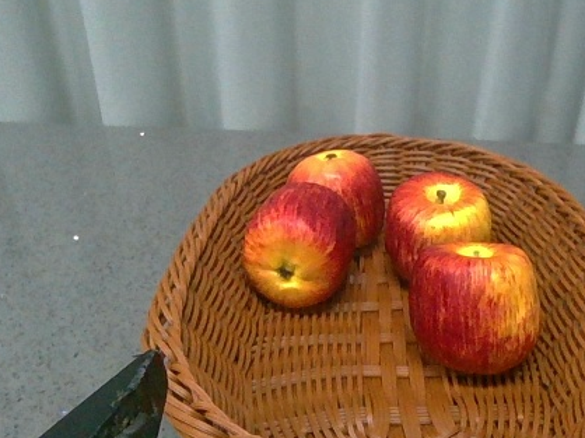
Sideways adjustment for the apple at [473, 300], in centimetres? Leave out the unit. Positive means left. -5
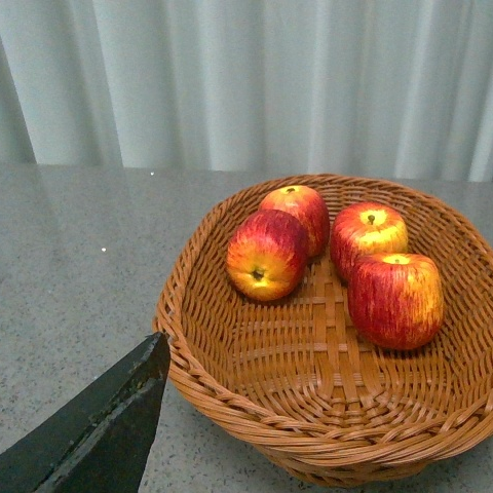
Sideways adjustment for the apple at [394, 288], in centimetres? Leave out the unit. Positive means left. -5
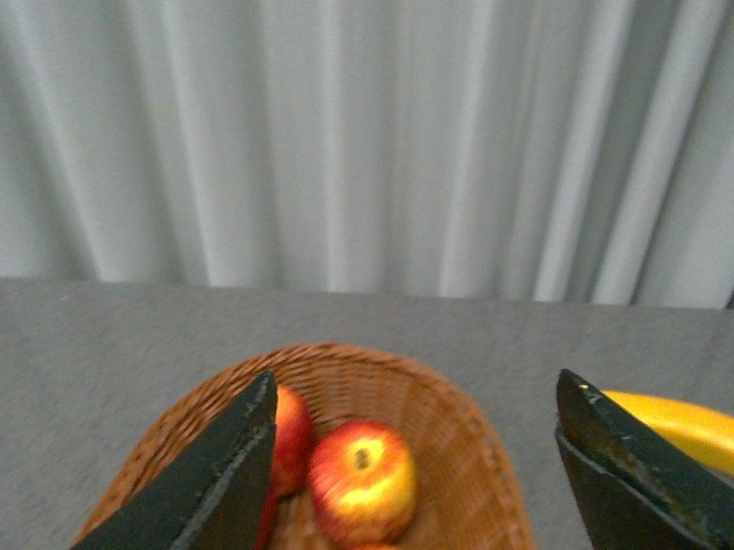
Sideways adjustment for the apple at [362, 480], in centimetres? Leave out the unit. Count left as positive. +1
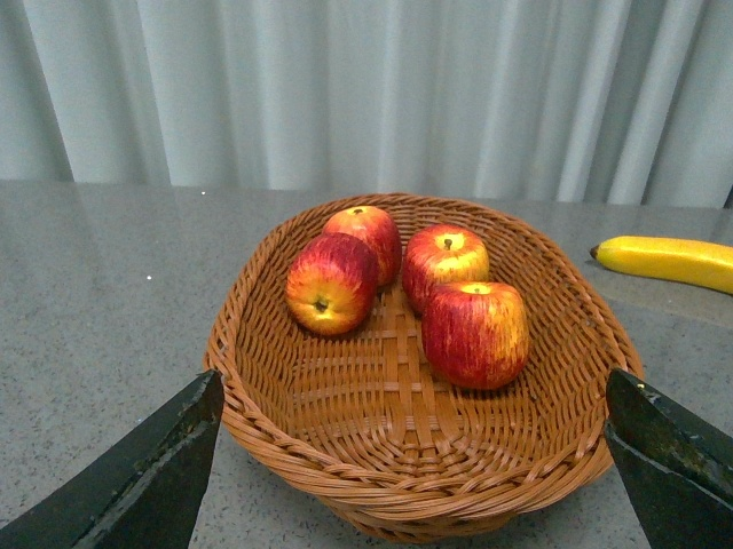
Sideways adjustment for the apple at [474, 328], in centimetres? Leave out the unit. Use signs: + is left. -5
